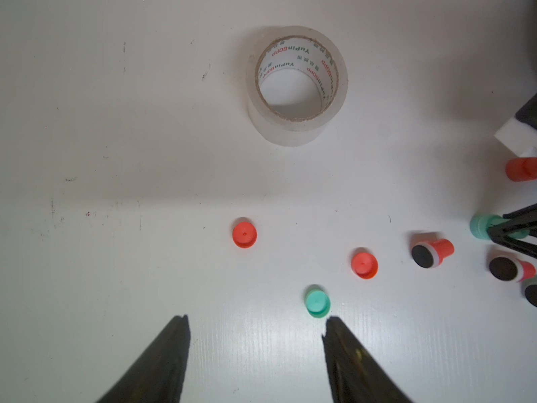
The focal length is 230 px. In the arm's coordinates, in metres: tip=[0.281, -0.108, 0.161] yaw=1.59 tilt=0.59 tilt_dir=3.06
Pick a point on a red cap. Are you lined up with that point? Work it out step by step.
Red cap: at (243, 234)
Spot straight below the gripper: (248, 267)
Error right in the image: about -0.005 m
Error up in the image: about 0.034 m
Image right, in the arm's axes = (cos(yaw), sin(yaw)) = (cos(1.59), sin(1.59)) = (-0.019, 1.000)
Image up, in the arm's axes = (-sin(yaw), cos(yaw)) = (-1.000, -0.019)
Move = error right * image right + error up * image up = -0.005 * (-0.019, 1.000) + 0.034 * (-1.000, -0.019) = (-0.034, -0.006) m
New position = tip + move = (0.281, -0.108) + (-0.034, -0.006) = (0.247, -0.114) m
Length of the move = sqrt((-0.034)^2 + (-0.006)^2) = 0.035 m
Lined up (within 0.02 m)? 0.035 >= 0.02, so no
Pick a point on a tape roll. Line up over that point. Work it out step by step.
Tape roll: at (297, 48)
Spot straight below the gripper: (248, 267)
Error right in the image: about 0.049 m
Error up in the image: about 0.211 m
Image right, in the arm's axes = (cos(yaw), sin(yaw)) = (cos(1.59), sin(1.59)) = (-0.019, 1.000)
Image up, in the arm's axes = (-sin(yaw), cos(yaw)) = (-1.000, -0.019)
Move = error right * image right + error up * image up = 0.049 * (-0.019, 1.000) + 0.211 * (-1.000, -0.019) = (-0.212, 0.045) m
New position = tip + move = (0.281, -0.108) + (-0.212, 0.045) = (0.069, -0.063) m
Length of the move = sqrt((-0.212)^2 + 0.045^2) = 0.217 m
Lined up before the move (within 0.02 m)? 0.217 >= 0.02, so no
